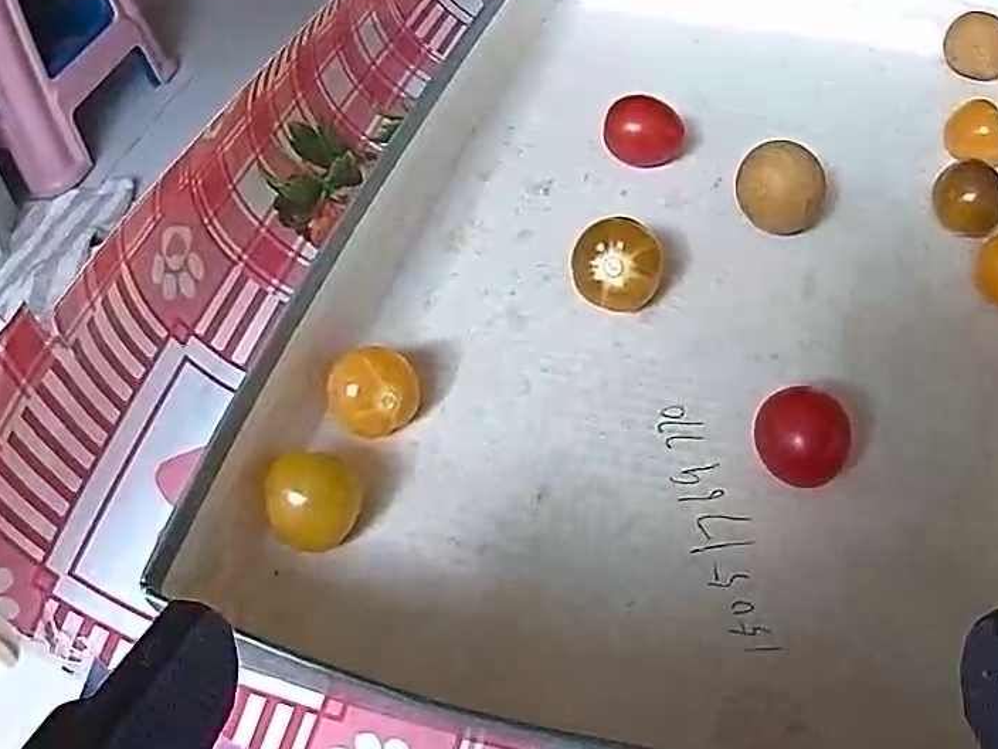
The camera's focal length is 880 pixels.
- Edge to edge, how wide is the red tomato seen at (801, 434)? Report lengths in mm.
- 21 mm
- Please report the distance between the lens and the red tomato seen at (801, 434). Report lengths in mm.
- 179 mm
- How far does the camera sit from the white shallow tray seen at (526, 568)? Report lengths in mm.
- 179 mm
